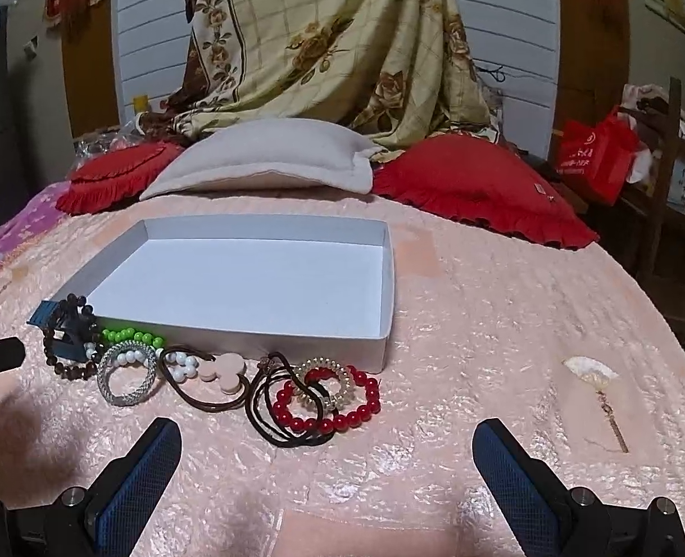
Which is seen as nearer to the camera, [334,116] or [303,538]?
[303,538]

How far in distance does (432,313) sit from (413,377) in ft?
0.267

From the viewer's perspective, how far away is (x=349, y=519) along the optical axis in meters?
0.152

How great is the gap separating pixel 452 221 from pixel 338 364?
349 mm

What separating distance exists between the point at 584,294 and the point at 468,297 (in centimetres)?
17.4

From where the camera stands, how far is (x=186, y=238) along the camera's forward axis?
436 mm

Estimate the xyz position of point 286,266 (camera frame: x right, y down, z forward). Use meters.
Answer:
(-0.060, -0.013, 0.370)

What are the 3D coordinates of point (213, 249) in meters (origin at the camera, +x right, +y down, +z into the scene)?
(-0.157, -0.038, 0.405)

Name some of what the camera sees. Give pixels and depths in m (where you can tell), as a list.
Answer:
- pink flower pendant (221, 374): 0.233 m
- shallow white tray (319, 342): 0.235 m
- wooden rack (677, 189)
- beige pillow (274, 158): 0.536 m
- gold spiral tie (323, 380)
- fan-shaped hairpin (593, 380): 0.235 m

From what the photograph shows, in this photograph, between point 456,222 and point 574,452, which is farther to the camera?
point 456,222

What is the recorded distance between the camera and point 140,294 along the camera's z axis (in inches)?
12.75

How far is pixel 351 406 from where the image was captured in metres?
0.220

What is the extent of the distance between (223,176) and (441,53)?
31.79 inches

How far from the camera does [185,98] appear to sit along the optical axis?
1021mm

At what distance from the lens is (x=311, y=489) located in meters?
0.166

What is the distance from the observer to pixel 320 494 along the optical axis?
0.536 ft

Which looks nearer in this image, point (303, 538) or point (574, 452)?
point (303, 538)

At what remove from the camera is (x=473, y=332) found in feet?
0.937
